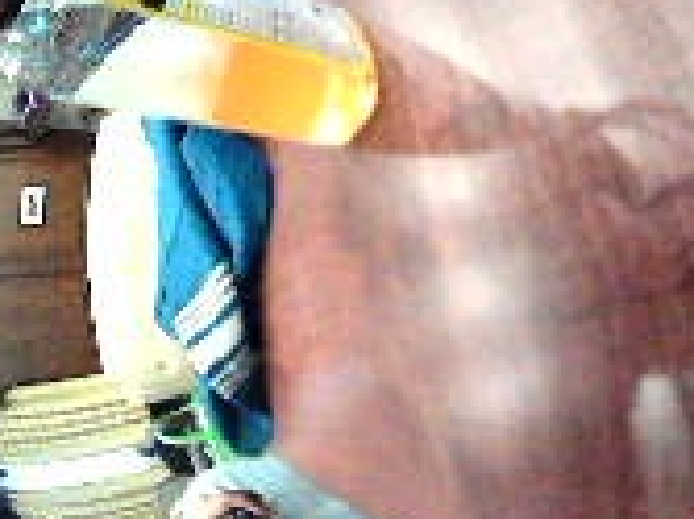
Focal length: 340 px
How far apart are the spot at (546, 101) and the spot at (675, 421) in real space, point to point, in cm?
Around 10.7 cm, point to point.
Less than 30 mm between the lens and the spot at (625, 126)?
no
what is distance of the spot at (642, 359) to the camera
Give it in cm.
6.8 cm, roughly.
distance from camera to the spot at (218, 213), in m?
The camera is 0.209 m from the spot at (218, 213).
